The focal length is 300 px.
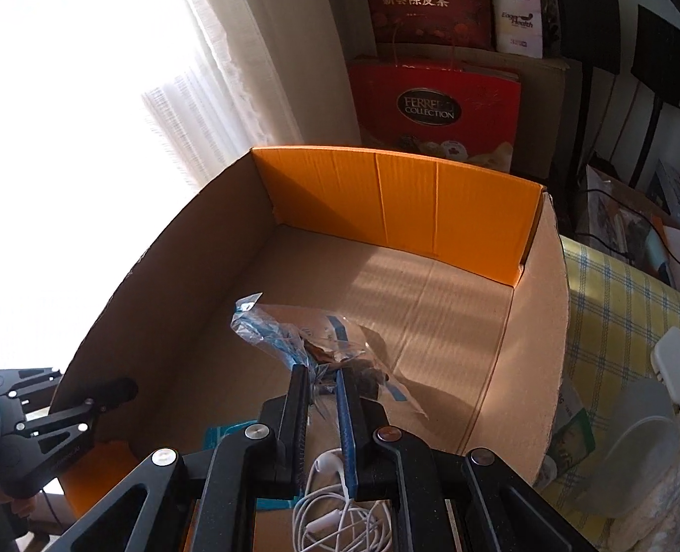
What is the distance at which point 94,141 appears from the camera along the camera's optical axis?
0.273 m

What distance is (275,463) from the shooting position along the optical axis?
6.8 centimetres

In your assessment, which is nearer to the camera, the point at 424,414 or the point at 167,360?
the point at 424,414

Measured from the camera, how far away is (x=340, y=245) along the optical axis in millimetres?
276

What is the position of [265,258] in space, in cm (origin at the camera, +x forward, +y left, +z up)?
(28.6, 7.1, 1.7)

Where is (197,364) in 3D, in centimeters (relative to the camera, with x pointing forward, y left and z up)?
(23.0, 12.0, -7.5)

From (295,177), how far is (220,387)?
18.3cm

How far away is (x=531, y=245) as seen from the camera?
178 mm

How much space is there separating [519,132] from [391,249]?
48.6cm

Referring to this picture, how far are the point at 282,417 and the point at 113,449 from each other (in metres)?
0.212

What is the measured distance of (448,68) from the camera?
1.305 feet

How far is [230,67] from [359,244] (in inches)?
9.69

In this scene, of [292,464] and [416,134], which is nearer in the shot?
[292,464]

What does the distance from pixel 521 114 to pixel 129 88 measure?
2.125 ft

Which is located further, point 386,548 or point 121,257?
point 121,257

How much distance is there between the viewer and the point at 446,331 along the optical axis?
207mm

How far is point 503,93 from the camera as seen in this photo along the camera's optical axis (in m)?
0.380

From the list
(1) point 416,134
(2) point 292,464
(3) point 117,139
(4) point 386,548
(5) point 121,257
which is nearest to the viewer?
(2) point 292,464

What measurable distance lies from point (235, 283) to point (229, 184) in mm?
93

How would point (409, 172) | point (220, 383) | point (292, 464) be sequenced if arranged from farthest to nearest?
point (220, 383) → point (409, 172) → point (292, 464)

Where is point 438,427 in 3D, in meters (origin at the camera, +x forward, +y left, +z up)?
(0.169, -0.064, -0.095)

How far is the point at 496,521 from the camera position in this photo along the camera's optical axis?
0.042 meters

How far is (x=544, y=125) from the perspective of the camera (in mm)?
451
